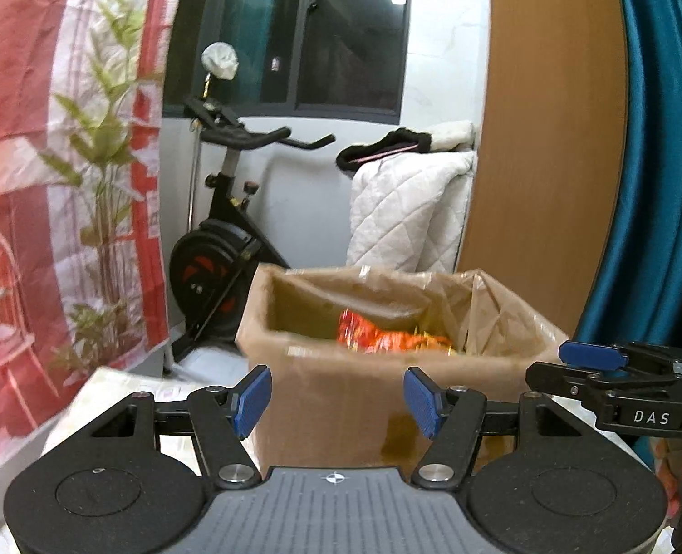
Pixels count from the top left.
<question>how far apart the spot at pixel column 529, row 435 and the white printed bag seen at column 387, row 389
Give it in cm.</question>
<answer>not found</answer>
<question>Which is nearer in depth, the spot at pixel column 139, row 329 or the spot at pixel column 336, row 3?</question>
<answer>the spot at pixel column 139, row 329</answer>
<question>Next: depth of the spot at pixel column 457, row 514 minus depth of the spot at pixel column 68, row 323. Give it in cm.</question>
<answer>around -69.4cm</answer>
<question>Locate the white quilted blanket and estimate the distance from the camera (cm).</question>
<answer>column 407, row 213, 85.9cm</answer>
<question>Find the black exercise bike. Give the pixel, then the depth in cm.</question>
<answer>column 225, row 240, 126.7cm</answer>
